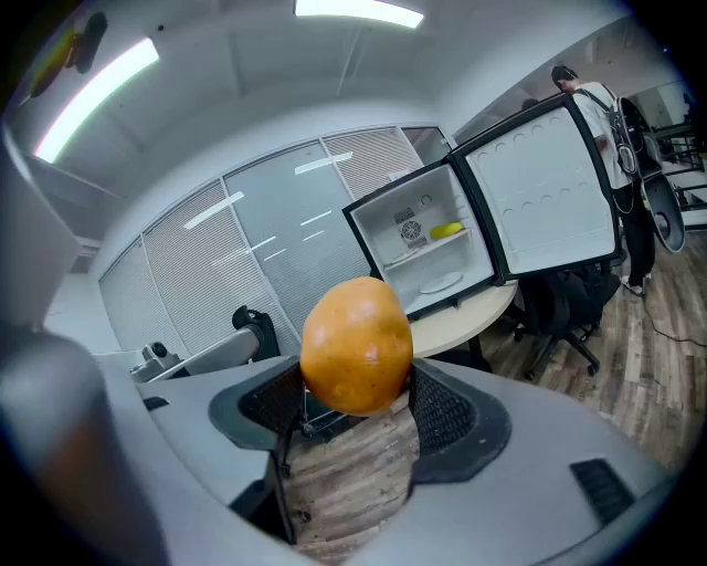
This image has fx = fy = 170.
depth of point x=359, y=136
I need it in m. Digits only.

1.67

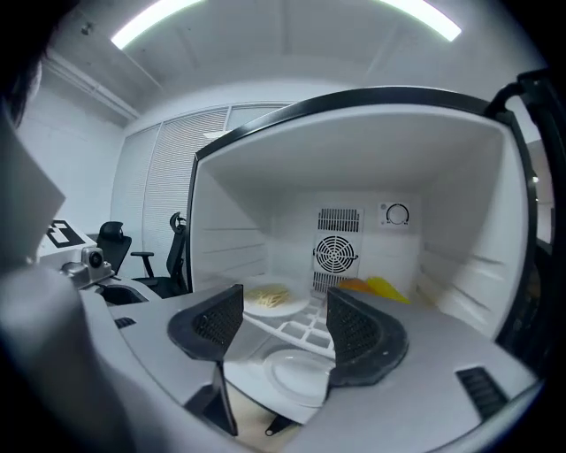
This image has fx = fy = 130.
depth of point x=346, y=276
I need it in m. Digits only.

0.26

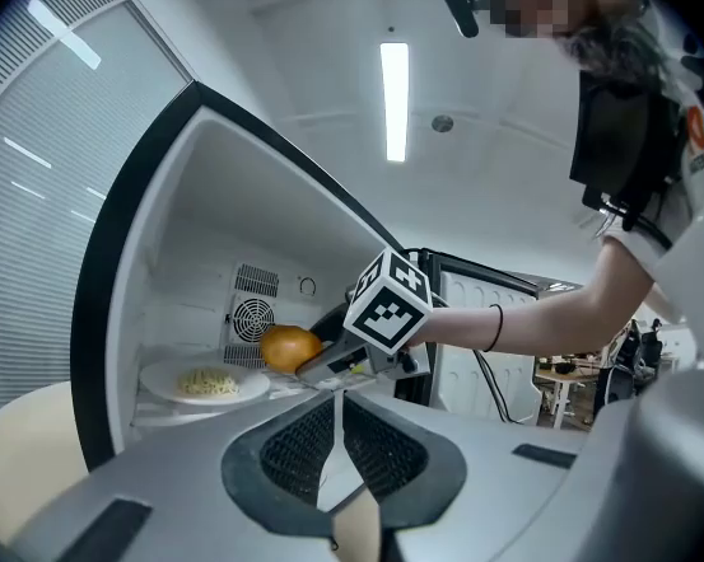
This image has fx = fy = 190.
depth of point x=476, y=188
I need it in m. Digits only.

2.89

